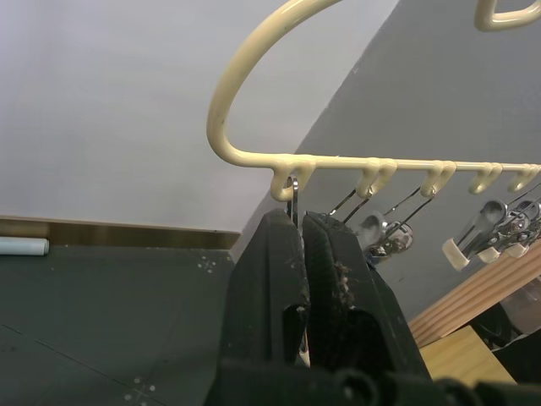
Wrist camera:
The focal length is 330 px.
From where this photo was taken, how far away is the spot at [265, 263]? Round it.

3 in.

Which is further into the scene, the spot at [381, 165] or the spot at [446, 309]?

The spot at [446, 309].

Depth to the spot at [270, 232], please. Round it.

3 in.

